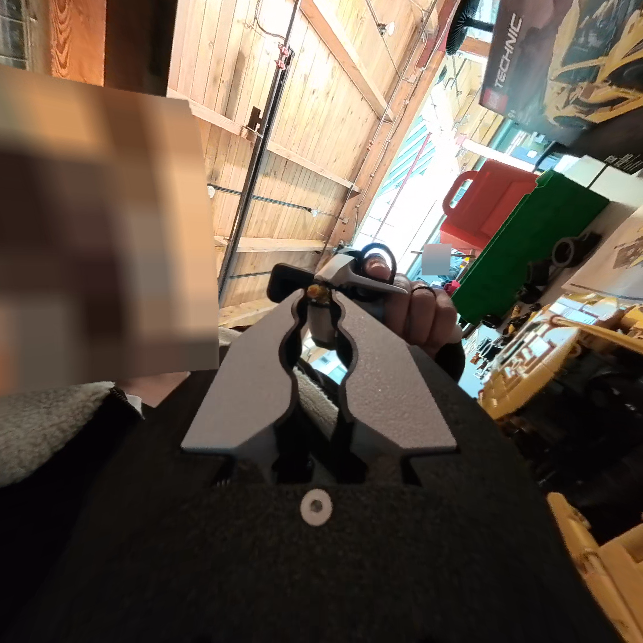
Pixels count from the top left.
Say the depth of the green bin at (521, 243). Give it in inches. Answer: About 19.4 inches
Judging from the image, how far is the green bin at (521, 243) from pixel (28, 604)? Give it in inches. Answer: About 28.4 inches
Order pixel (257, 454) and pixel (546, 97) by distance to the camera: which is closest? Answer: Pixel (257, 454)
